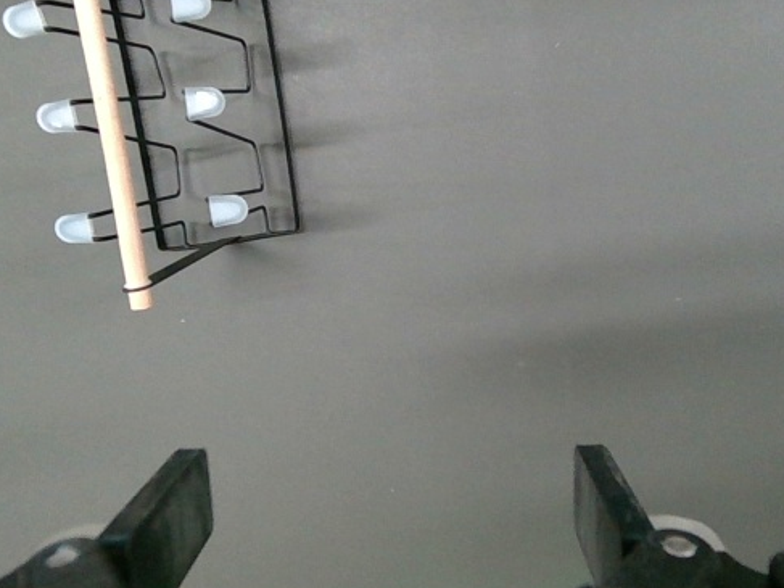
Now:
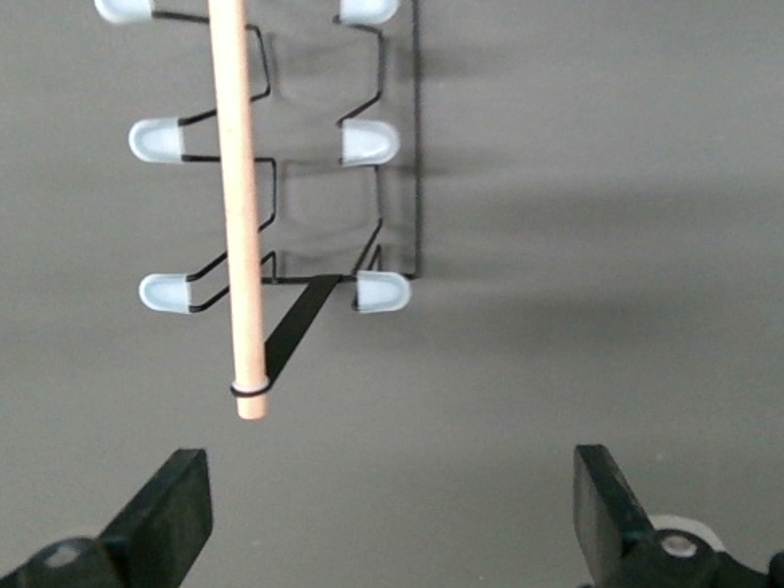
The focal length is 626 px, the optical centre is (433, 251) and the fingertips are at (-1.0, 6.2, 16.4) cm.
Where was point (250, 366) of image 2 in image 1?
[135, 270]
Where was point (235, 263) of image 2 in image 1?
[115, 192]
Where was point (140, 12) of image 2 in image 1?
[36, 28]
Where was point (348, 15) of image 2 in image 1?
[176, 16]
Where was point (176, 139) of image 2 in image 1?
[70, 114]
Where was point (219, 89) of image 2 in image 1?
[90, 71]
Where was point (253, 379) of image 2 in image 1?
[138, 279]
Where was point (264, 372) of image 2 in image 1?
[147, 276]
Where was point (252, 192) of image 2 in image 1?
[121, 142]
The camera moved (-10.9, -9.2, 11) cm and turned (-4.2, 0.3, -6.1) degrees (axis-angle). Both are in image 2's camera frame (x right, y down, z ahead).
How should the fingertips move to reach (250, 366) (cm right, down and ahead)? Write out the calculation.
Same point in image 1: (135, 270)
Lens distortion: small
Corrected for the turn = (135, 270) rotated by (4.2, -0.3, 6.1) degrees = (132, 192)
Parallax in y = 192 - 366 = -174 px
Pixels from centre = 192 - 251 = -59 px
Depth = (focal length * move down - pixels from centre * move ahead) / parallax = (626 * (-9.2) - (-59) * 11) / (-174) = (-5759.2 - (-649)) / (-174) = -5110.2 / (-174) = 29.4 cm
Right of the camera = (x - centre x) * depth / focal length = (250 - 433) * 29.4 / 626 = -8.6 cm
Down from the camera = (y - centre y) * depth / focal length = (366 - 251) * 29.4 / 626 = 5.4 cm
Offset = (right, down, depth) - fingertips = (-8.6, 5.4, 29.4) - (-1.0, 6.2, 16.4) = (-7.6, -0.8, 13.0) cm
Is that point where the fingertips would close? no
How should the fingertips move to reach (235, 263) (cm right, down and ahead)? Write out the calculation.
Same point in image 1: (115, 192)
Lens distortion: small
Corrected for the turn = (115, 192) rotated by (4.2, -0.3, 6.1) degrees = (118, 111)
Parallax in y = 111 - 263 = -152 px
Pixels from centre = 111 - 251 = -140 px
Depth = (focal length * move down - pixels from centre * move ahead) / parallax = (626 * (-9.2) - (-140) * 11) / (-152) = (-5759.2 - (-1540)) / (-152) = -4219.2 / (-152) = 27.8 cm
Right of the camera = (x - centre x) * depth / focal length = (235 - 433) * 27.8 / 626 = -8.8 cm
Down from the camera = (y - centre y) * depth / focal length = (263 - 251) * 27.8 / 626 = 0.5 cm
Offset = (right, down, depth) - fingertips = (-8.8, 0.5, 27.8) - (-1.0, 6.2, 16.4) = (-7.8, -5.7, 11.4) cm
Is that point where the fingertips would close? no
